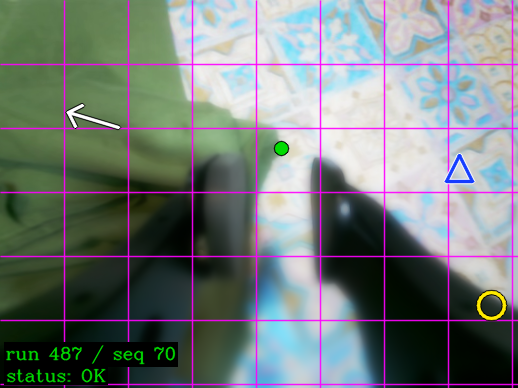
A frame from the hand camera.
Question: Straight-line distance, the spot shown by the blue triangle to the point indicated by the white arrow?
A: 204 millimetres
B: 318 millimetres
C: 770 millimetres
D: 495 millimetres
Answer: B

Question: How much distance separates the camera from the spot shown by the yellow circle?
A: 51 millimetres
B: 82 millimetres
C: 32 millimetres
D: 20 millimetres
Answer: A

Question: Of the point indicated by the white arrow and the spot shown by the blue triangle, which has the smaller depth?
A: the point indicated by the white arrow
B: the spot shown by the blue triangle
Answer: A

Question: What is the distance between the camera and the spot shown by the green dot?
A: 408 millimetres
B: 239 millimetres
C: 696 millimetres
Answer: B

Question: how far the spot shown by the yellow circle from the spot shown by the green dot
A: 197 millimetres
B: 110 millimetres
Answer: A

